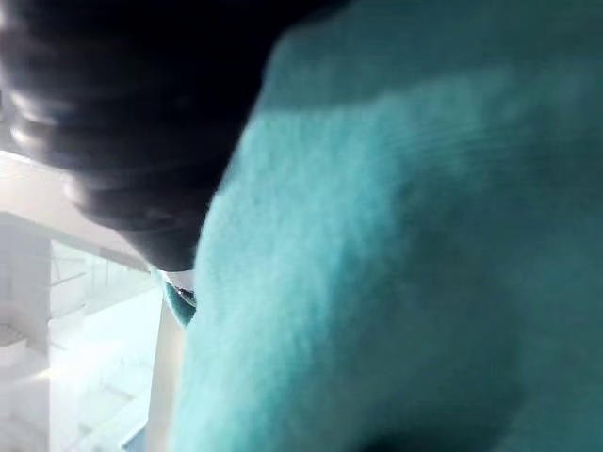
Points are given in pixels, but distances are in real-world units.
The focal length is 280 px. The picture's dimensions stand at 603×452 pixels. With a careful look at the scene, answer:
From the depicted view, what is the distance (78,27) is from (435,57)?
0.057 metres

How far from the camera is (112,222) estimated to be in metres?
0.070

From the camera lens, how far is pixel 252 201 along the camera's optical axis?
0.053 m

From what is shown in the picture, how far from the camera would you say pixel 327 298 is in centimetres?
4.5

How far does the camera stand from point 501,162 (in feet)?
0.126

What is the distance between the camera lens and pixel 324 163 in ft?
0.157

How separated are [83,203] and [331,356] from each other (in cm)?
6.6

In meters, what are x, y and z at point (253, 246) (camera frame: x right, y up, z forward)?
(-0.008, -0.002, 0.054)

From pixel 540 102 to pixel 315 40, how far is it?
0.034 metres

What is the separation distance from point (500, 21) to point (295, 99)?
30 millimetres

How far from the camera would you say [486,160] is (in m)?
0.039

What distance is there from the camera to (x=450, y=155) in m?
0.040

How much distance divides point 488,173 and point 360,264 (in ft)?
0.070

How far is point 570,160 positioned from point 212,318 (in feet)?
0.206

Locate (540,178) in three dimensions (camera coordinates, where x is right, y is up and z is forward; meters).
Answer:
(0.033, 0.008, 0.038)

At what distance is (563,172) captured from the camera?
0.120 ft

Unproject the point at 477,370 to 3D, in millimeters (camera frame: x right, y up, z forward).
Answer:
(29, -21, 45)

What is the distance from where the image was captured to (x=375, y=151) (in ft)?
0.144
